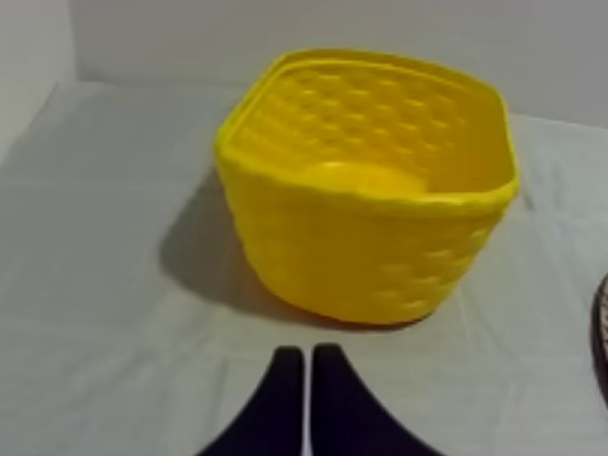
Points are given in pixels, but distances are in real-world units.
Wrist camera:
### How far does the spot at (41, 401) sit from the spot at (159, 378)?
3.1 inches

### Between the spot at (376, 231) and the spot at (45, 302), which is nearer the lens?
the spot at (376, 231)

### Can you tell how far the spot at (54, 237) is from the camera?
17.7 inches

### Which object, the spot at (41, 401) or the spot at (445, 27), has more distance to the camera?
the spot at (445, 27)

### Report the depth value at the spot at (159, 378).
13.6 inches

